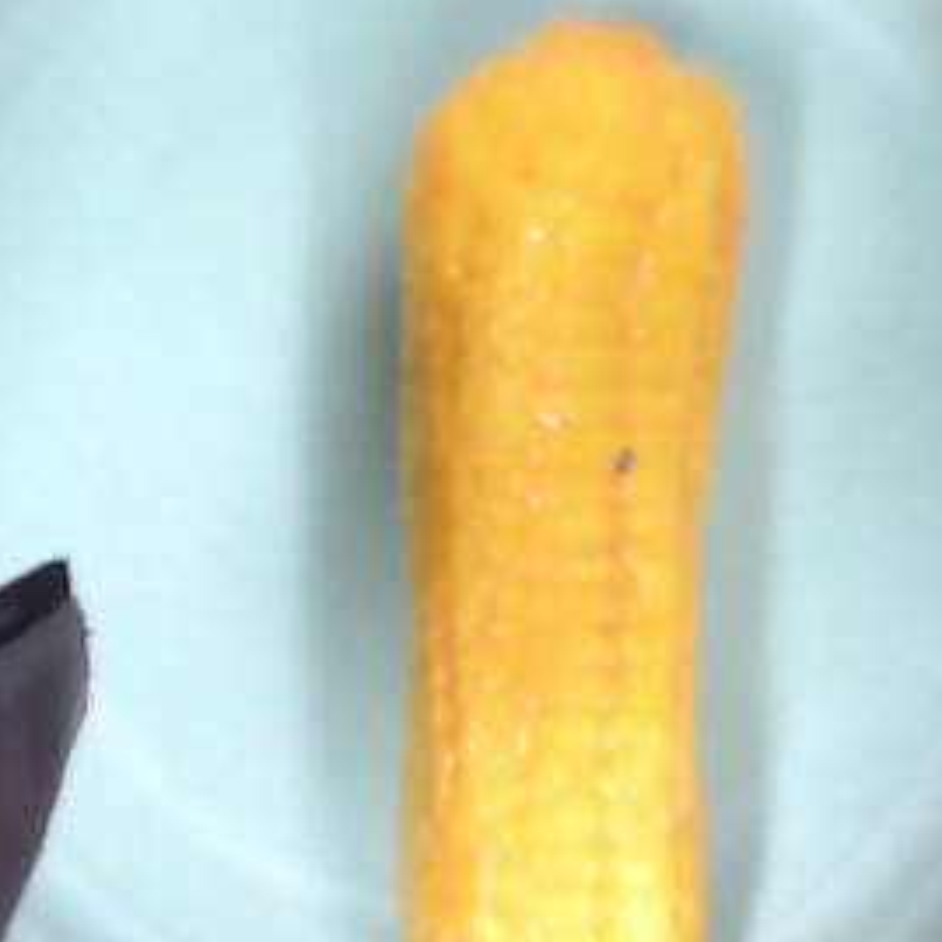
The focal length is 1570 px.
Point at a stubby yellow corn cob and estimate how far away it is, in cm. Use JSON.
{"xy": [576, 180], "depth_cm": 17.1}
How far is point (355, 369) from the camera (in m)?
0.205
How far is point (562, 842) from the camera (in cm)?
16.7
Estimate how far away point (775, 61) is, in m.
0.208
